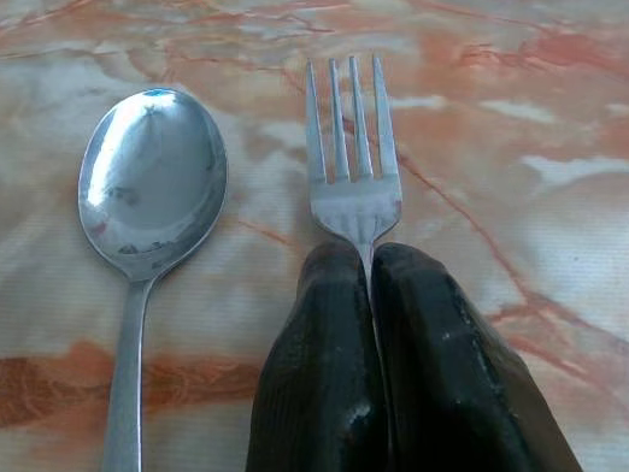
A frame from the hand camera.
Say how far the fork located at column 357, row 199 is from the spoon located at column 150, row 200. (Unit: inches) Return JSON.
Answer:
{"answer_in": 2.1}
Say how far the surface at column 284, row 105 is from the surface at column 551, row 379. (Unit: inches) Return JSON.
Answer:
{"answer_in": 4.5}
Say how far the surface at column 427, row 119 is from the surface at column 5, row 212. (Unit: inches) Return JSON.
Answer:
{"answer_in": 5.1}
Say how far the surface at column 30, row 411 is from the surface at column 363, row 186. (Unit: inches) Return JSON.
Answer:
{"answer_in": 3.7}
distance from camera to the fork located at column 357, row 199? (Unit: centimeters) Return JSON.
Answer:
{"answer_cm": 13.3}
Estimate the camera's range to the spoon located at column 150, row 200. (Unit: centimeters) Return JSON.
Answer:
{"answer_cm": 12.2}
